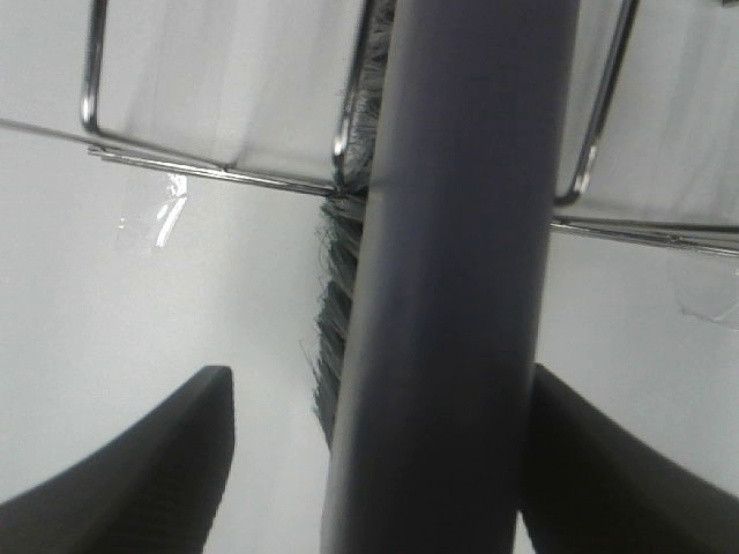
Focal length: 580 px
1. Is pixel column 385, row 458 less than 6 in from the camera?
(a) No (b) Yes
(b) Yes
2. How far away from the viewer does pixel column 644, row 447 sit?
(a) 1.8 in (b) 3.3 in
(b) 3.3 in
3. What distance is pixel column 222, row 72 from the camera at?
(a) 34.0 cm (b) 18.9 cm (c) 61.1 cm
(b) 18.9 cm
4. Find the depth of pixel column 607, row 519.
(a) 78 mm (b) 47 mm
(a) 78 mm
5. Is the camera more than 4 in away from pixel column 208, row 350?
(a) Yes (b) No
(a) Yes
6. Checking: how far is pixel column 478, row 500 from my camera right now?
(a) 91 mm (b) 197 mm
(a) 91 mm
